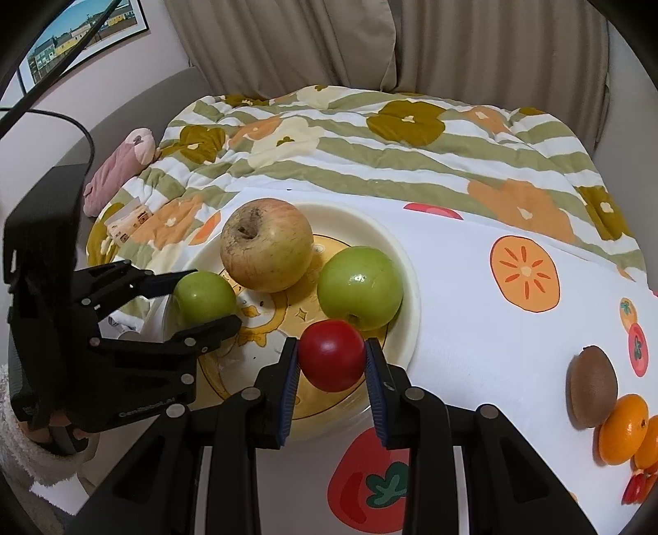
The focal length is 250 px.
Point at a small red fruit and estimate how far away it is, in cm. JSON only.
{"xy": [330, 355], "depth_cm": 10.0}
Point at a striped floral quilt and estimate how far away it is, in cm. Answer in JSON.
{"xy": [411, 139], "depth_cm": 61.1}
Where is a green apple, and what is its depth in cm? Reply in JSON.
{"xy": [360, 286], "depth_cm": 14.3}
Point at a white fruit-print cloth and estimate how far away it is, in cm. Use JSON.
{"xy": [493, 312], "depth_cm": 16.6}
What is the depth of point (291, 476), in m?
0.130
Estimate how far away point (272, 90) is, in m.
1.061
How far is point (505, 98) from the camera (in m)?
0.677
